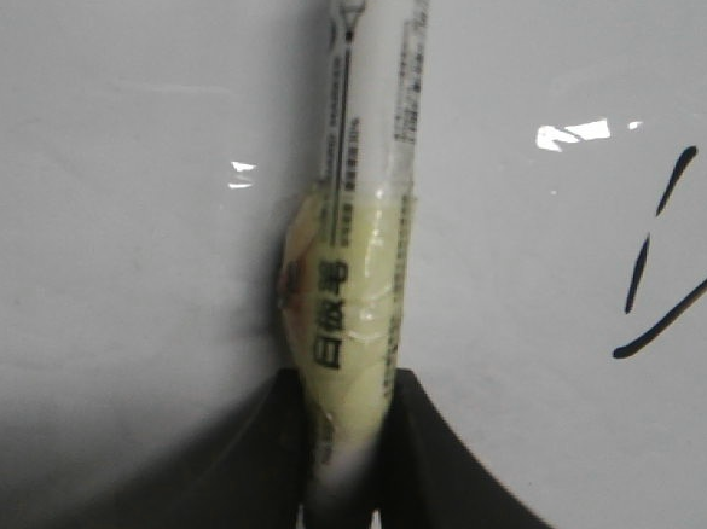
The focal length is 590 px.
Give the pixel coordinates of a white marker. If something is missing from the image, reply "skip".
(370, 158)
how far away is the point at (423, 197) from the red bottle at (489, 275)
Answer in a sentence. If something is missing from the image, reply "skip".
skip
So which is further, the point at (531, 323) or the point at (22, 318)? Answer in a sentence.
The farther one is the point at (531, 323).
